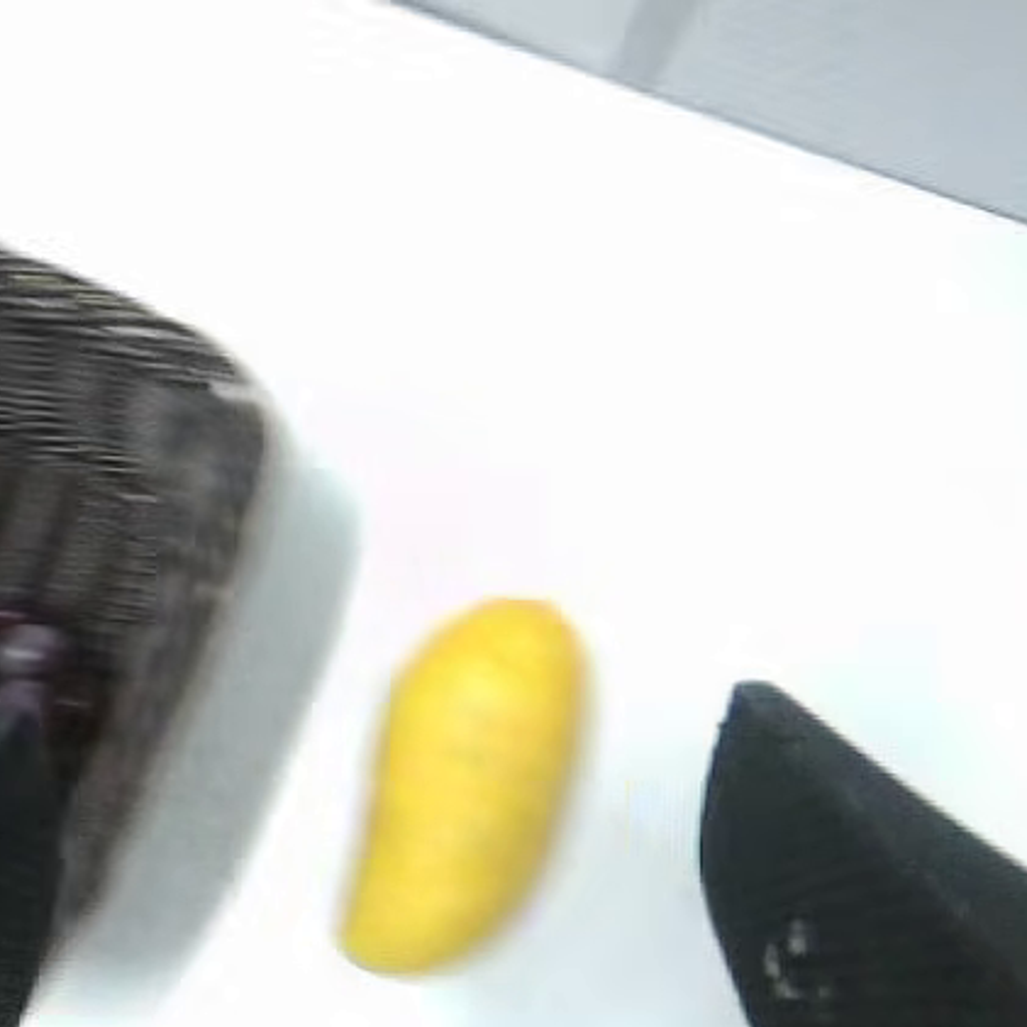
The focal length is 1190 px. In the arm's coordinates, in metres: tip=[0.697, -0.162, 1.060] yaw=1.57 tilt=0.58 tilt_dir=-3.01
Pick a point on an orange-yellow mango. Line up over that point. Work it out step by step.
Orange-yellow mango: pixel (469, 776)
Going straight down, the gripper lands at: (438, 742)
Error right in the picture: about 0.009 m
Error up in the picture: about -0.009 m
Picture right, in the arm's axes = (cos(yaw), sin(yaw)) = (cos(1.57), sin(1.57)) = (0.001, 1.000)
Picture up, in the arm's axes = (-sin(yaw), cos(yaw)) = (-1.000, 0.001)
Move = error right * picture right + error up * picture up = 0.009 * (0.001, 1.000) + (-0.009) * (-1.000, 0.001) = (0.009, 0.009) m
New position = tip + move = (0.697, -0.162) + (0.009, 0.009) = (0.706, -0.153) m
Distance to move = sqrt(0.009^2 + 0.009^2) = 0.013 m
Lined up already (within 0.02 m)? 0.013 < 0.02, so yes
